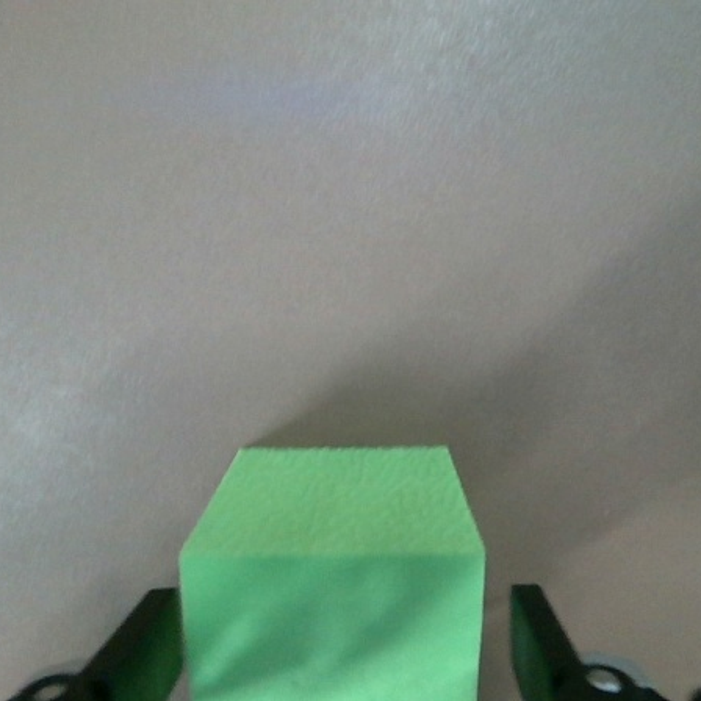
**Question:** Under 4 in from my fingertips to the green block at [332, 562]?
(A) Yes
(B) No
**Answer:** A

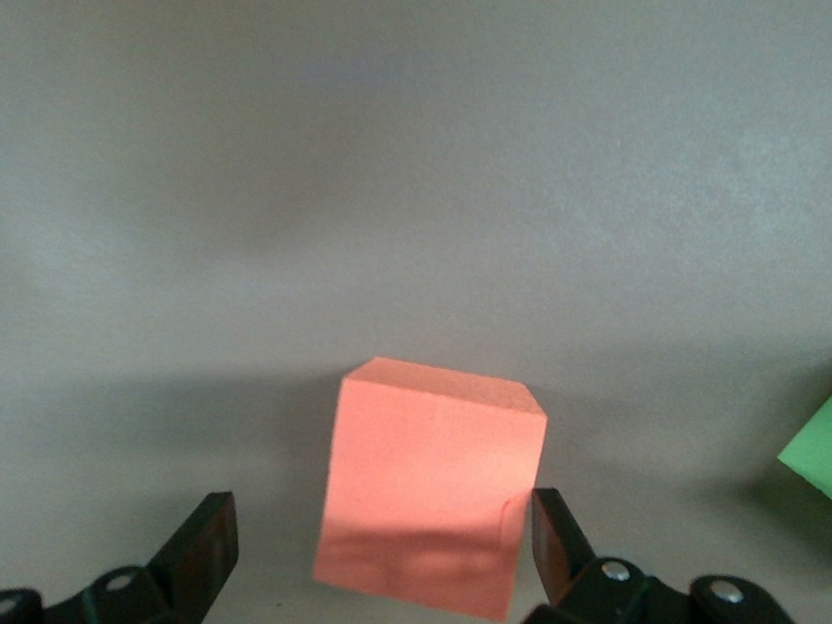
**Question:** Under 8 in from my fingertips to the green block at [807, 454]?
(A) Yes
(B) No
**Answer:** A

